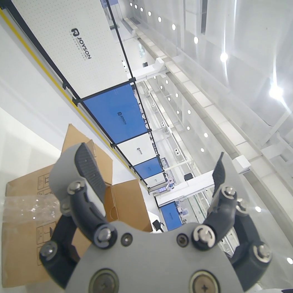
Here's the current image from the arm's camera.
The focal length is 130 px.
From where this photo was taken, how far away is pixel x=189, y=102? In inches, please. about 295.2 inches
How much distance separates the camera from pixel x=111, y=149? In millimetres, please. about 3549 millimetres
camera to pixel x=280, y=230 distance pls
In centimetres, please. about 483.9 centimetres
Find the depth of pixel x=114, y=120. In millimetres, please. about 3043 millimetres
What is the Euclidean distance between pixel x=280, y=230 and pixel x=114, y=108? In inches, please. about 315.1 inches
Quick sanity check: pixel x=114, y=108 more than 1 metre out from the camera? yep
